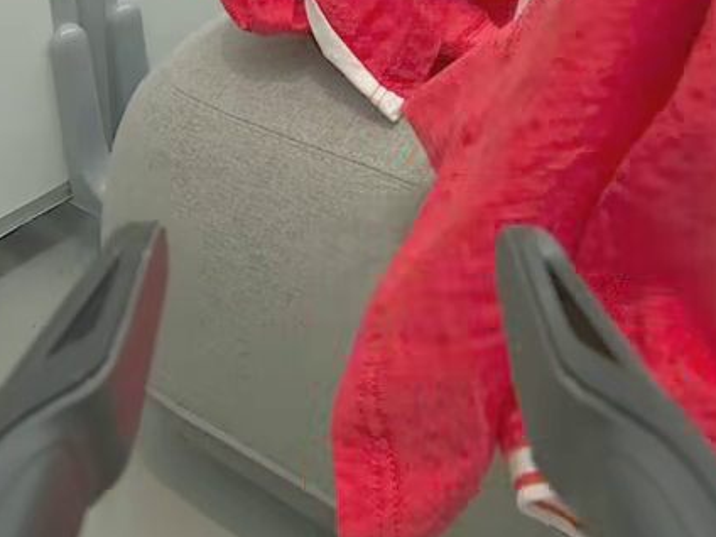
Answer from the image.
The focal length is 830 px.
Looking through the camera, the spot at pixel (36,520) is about 2.7 in away.
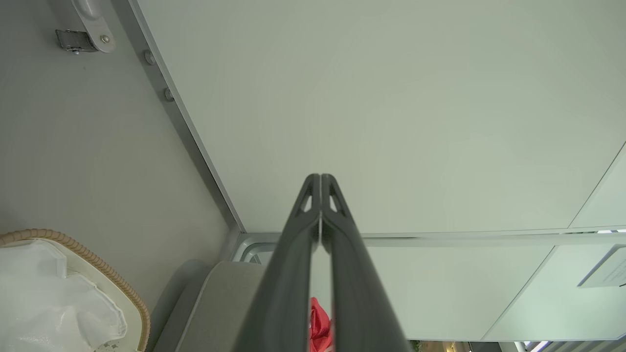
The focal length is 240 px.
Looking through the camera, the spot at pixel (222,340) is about 20.4 in away.
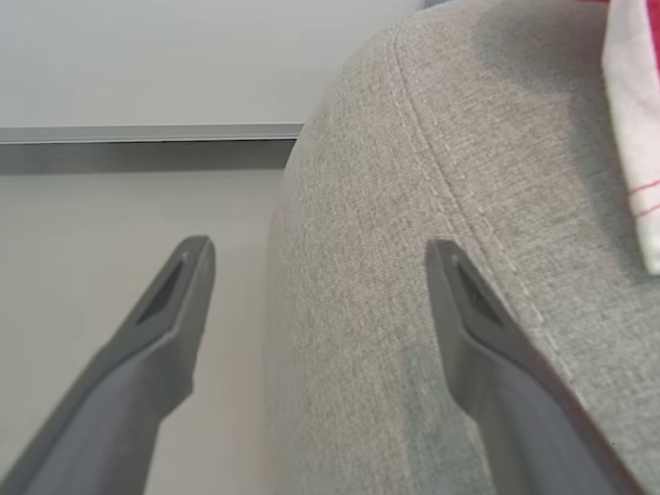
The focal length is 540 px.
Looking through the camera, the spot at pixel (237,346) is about 18.3 in away.
